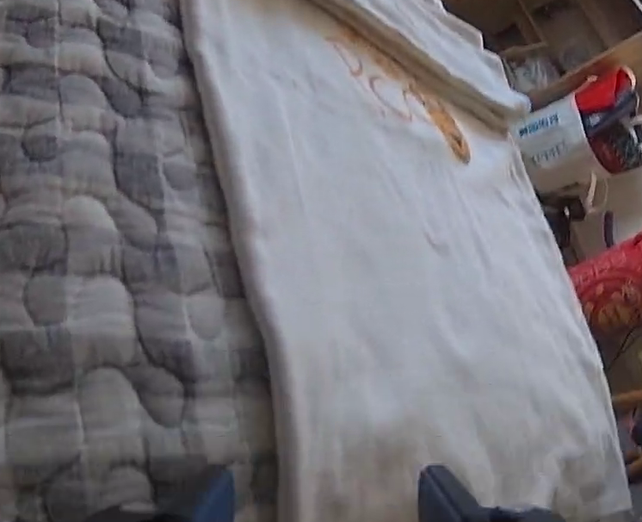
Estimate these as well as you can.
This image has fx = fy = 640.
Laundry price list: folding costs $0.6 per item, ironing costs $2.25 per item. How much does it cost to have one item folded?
$0.6 per item

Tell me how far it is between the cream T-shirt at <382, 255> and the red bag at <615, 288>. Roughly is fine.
Around 1725 mm.

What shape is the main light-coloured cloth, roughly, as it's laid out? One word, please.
Rectangular

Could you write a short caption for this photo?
A white garment with an orange print lies partly folded on a grey quilted cover.

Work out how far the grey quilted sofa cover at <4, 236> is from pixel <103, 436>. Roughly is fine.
Around 57 mm.

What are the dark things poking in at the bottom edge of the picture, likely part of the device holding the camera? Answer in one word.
Gripper

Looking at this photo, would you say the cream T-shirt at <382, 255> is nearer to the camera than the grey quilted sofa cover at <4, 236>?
No.

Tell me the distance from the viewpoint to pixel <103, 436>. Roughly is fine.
Around 146 mm.

